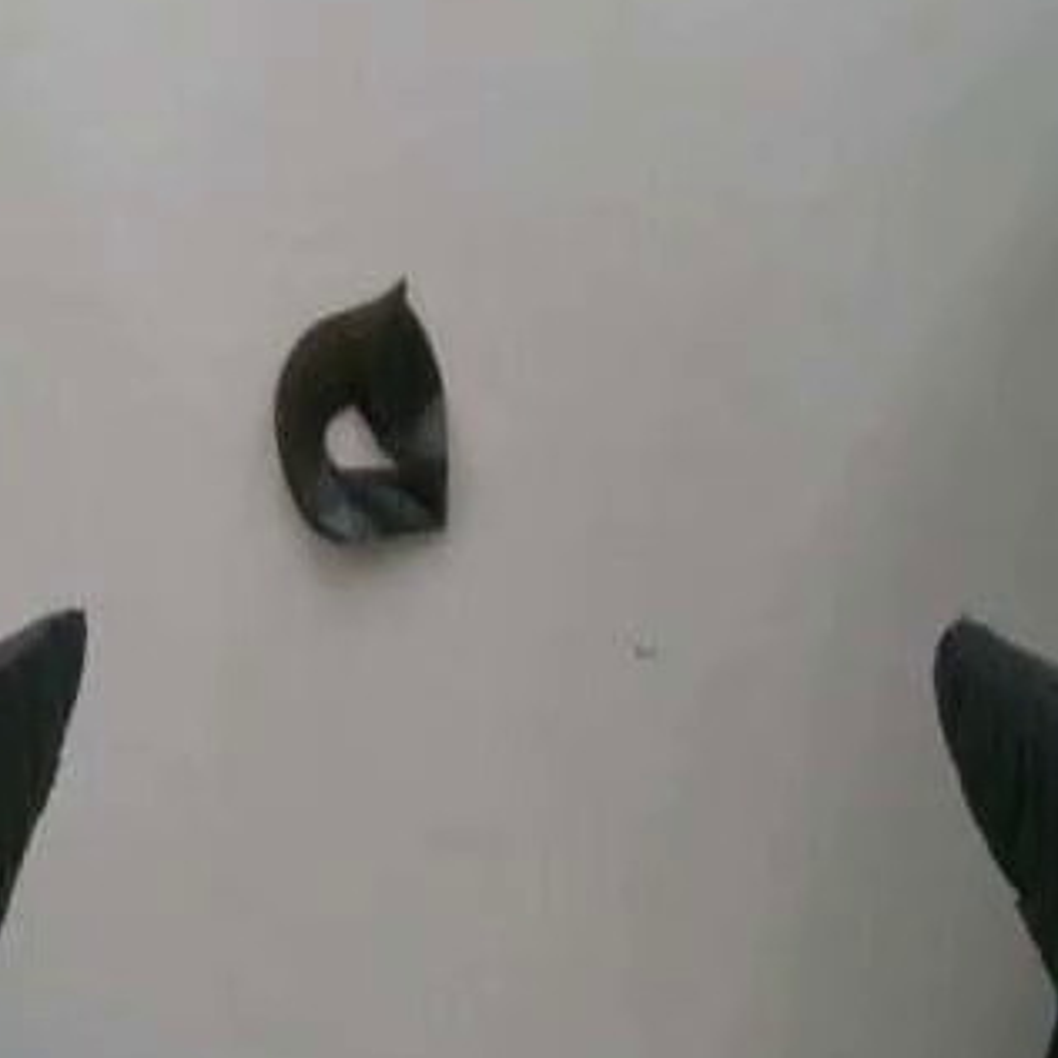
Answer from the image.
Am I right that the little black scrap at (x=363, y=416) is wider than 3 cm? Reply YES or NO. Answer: YES.
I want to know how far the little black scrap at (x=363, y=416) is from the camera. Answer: 0.389 m.
